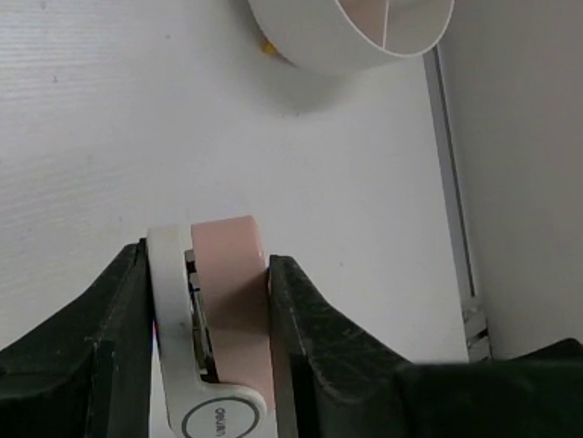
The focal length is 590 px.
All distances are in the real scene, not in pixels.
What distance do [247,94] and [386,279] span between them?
0.213 meters

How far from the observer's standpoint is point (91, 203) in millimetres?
355

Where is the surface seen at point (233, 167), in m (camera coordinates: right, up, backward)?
(-0.042, 0.037, -0.428)

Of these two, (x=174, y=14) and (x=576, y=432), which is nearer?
(x=576, y=432)

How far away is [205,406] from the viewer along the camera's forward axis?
15.2 cm

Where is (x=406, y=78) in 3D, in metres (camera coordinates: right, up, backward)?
(0.108, 0.133, -0.564)

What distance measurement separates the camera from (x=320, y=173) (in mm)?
486

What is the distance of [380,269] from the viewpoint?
533 mm

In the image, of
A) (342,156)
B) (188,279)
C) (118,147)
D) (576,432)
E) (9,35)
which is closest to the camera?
(576,432)

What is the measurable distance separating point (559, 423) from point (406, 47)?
1.402 feet

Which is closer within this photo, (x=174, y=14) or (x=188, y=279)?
(x=188, y=279)

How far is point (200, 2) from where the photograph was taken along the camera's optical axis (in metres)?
0.411

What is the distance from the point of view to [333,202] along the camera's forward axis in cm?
49.7

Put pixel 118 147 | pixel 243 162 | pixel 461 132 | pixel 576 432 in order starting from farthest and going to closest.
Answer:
pixel 461 132 > pixel 243 162 > pixel 118 147 > pixel 576 432

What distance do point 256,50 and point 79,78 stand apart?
0.476 feet

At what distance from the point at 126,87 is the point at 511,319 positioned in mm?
496

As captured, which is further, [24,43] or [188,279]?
[24,43]

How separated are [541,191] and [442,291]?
145 millimetres

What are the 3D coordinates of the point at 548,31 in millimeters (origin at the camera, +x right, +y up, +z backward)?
(245, 180, -578)

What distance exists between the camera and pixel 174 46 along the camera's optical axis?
39.7 cm

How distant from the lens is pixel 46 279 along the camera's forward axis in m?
0.336

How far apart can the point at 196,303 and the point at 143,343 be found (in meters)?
0.041

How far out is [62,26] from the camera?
1.130 ft
